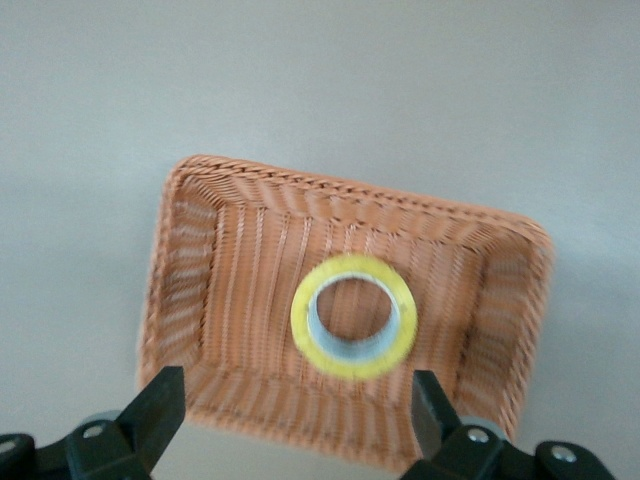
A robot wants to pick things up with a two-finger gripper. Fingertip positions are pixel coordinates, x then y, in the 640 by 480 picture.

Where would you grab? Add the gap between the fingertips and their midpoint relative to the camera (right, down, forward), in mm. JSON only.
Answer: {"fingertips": [[379, 310], [422, 311]], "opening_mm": 41, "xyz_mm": [75, 65, 375]}

